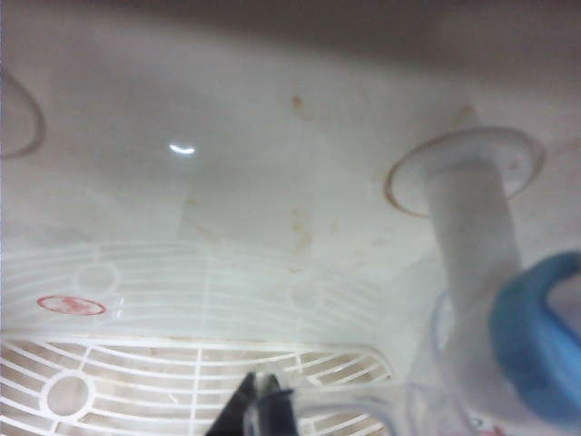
The spot at (522, 87) further away than the spot at (529, 231)? Yes or no? No
For this image, determine the depth of the spot at (44, 34). [millimeters] 63
Which is nearest the camera out of the spot at (157, 66) and the spot at (316, 225)? spot at (157, 66)
Which has the larger depth value, the spot at (240, 248) or the spot at (130, 83)? spot at (240, 248)
Work out how far the spot at (529, 231) is from the spot at (130, 83). [millimeters] 111
Not the pixel distance, the real one: how far is the spot at (240, 248) from the spot at (316, 225) in millimeters? 27
